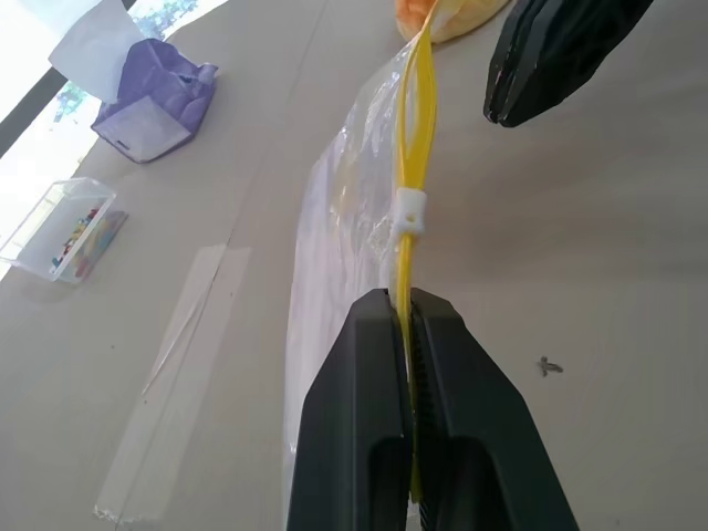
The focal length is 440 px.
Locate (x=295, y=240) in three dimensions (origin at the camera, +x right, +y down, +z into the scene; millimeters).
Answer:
(-33, -17, 272)

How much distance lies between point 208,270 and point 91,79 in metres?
0.26

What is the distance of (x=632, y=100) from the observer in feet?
0.65

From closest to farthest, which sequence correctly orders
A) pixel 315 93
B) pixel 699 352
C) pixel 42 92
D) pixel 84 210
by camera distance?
pixel 699 352, pixel 315 93, pixel 84 210, pixel 42 92

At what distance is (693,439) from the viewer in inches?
4.91

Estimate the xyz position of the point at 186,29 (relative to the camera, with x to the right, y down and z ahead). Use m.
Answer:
(-0.274, -0.405, 0.729)

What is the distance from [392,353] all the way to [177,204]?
0.37 meters

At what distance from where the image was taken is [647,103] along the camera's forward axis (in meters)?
0.19

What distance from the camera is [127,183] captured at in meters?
0.48

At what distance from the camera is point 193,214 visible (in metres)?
0.37

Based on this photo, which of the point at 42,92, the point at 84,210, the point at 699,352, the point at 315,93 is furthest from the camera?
the point at 42,92

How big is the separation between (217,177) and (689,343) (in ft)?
1.13

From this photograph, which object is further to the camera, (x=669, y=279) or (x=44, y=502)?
(x=44, y=502)

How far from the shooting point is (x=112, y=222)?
0.43 metres

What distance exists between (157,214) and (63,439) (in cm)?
20.1

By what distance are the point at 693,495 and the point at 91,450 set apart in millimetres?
300

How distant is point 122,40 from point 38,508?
42.7 cm

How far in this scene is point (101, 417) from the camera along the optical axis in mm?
281

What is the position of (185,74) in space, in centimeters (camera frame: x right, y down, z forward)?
(-17.5, -20.7, 46.1)

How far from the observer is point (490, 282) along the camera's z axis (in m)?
0.19

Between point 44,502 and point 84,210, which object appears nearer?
point 44,502

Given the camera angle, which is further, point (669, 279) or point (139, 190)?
point (139, 190)

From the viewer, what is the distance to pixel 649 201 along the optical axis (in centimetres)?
16.8
